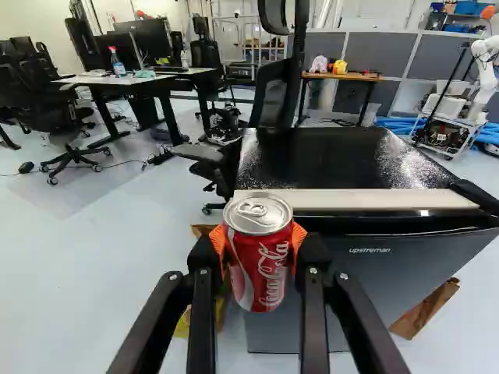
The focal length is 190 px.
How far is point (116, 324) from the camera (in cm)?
84.8
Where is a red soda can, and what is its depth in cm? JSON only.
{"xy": [259, 220], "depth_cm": 14.2}
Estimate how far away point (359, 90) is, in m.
2.65
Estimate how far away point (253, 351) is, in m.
0.76
